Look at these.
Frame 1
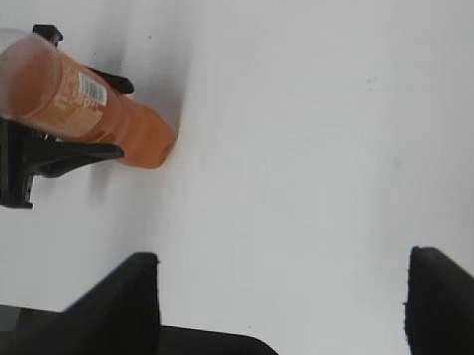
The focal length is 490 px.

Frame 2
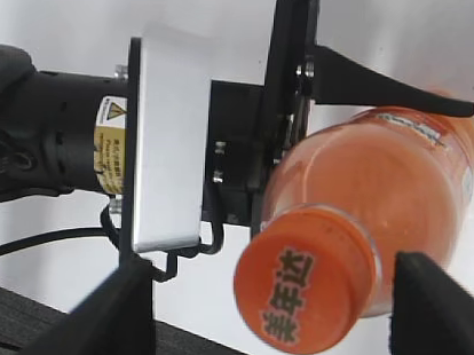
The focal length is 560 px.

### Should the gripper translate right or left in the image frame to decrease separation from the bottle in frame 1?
Left

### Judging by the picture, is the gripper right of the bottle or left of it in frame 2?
Left

